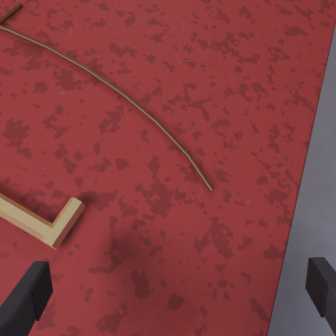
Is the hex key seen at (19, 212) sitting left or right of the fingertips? left
